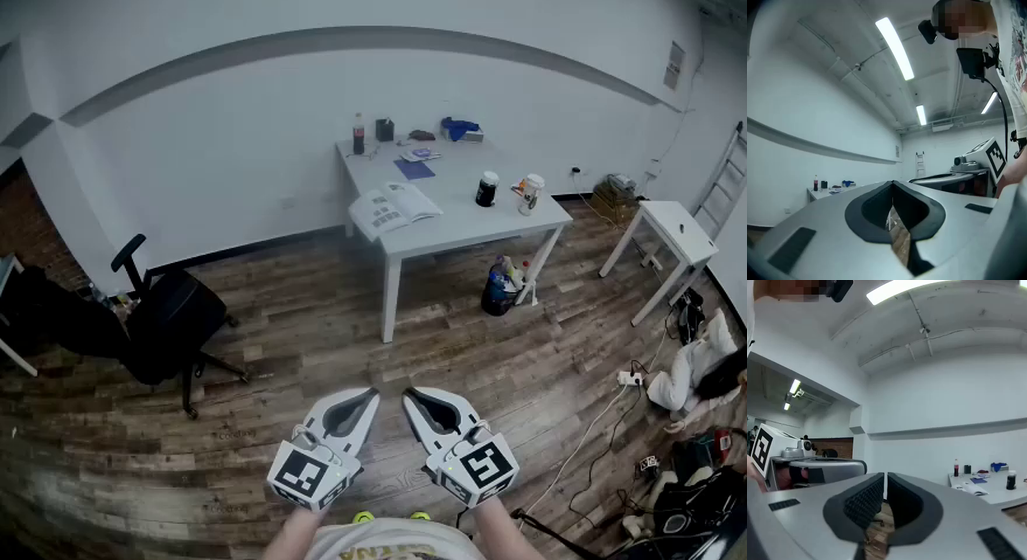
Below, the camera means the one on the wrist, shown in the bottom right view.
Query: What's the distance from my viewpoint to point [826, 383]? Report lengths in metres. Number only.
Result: 1.54
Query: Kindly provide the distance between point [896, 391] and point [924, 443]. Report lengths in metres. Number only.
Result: 1.22
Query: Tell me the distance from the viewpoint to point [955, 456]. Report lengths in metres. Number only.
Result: 1.31
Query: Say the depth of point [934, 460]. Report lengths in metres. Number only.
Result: 1.46
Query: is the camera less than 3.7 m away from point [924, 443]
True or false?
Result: true
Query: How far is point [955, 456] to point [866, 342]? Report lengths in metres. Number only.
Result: 2.90
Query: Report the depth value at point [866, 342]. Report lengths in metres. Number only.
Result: 1.85
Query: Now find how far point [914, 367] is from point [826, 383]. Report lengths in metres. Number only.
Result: 1.85
